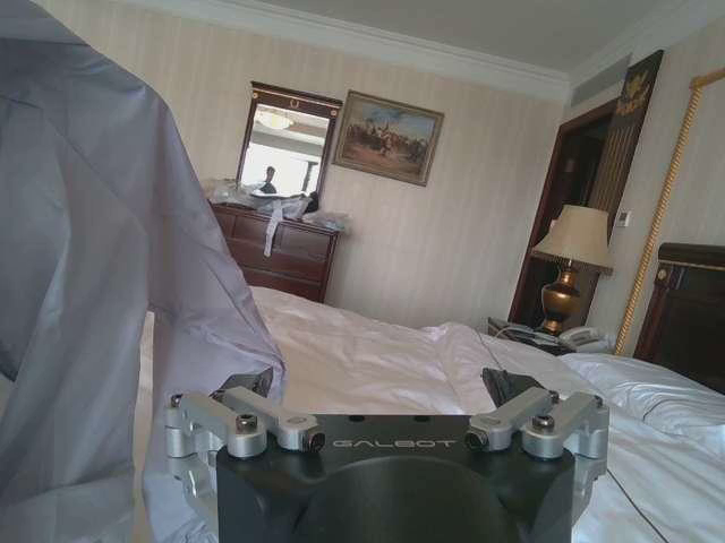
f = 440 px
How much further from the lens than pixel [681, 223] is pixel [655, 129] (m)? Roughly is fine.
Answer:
0.3 meters
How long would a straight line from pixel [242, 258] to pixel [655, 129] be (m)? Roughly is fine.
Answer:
2.7 meters
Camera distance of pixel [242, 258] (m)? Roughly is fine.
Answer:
3.3 meters
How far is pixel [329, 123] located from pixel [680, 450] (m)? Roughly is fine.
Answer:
3.3 meters
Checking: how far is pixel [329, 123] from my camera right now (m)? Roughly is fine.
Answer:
3.6 meters
